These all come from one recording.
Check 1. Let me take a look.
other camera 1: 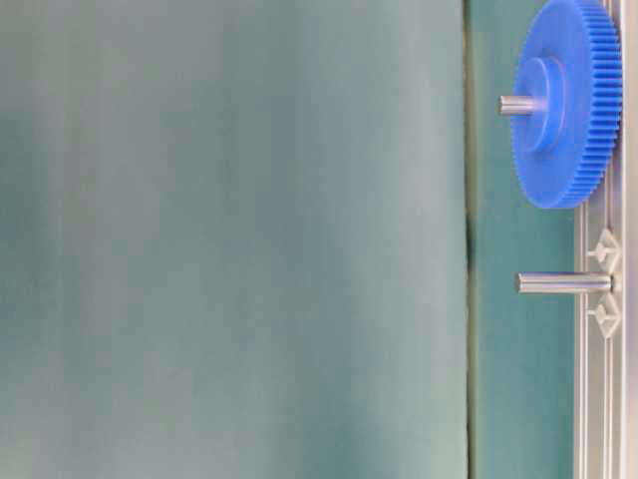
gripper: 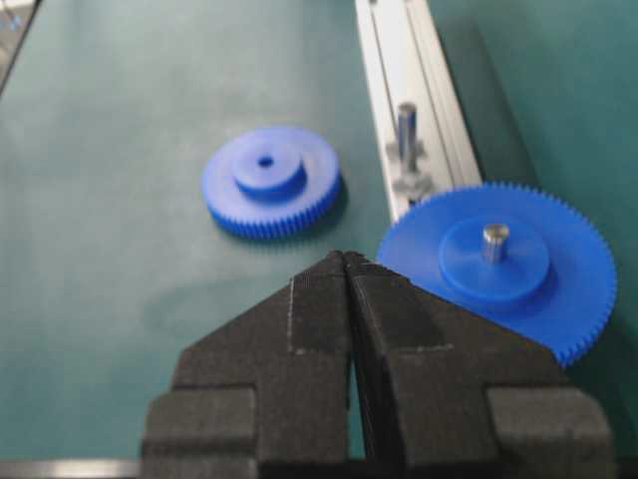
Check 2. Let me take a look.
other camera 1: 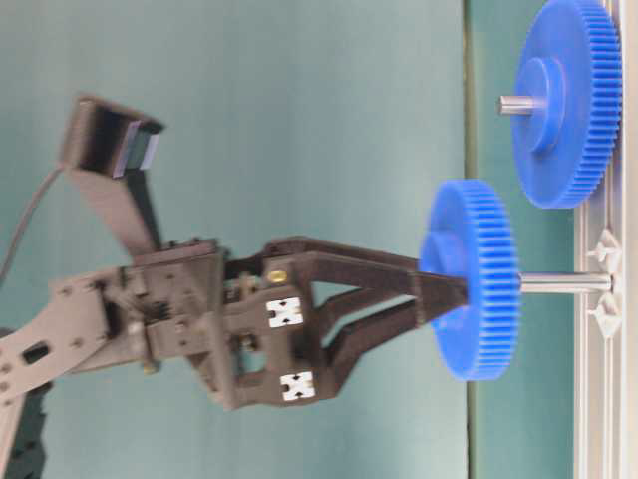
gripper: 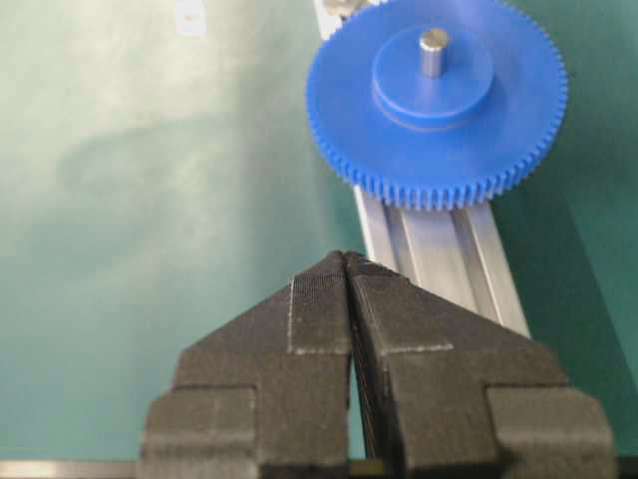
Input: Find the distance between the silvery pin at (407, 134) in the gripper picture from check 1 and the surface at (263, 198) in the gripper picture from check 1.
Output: About 12 cm
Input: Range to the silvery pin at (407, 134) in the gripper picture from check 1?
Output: About 44 cm
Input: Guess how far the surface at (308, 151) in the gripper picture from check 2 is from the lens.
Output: About 39 cm
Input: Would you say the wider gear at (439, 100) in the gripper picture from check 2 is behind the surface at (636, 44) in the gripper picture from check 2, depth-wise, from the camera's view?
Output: No
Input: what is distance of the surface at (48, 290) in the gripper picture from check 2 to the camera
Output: About 37 cm
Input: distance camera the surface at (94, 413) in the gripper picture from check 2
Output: About 34 cm
